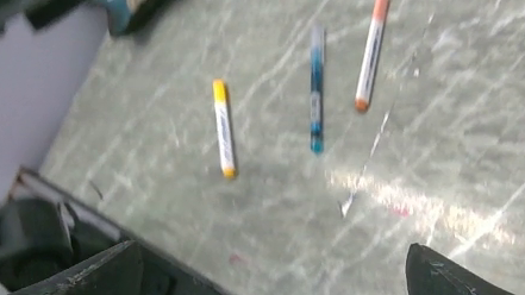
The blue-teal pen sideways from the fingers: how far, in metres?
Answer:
0.034 right
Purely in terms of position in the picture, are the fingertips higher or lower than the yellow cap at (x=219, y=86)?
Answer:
lower
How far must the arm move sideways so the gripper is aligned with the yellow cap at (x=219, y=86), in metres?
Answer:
0.075 left
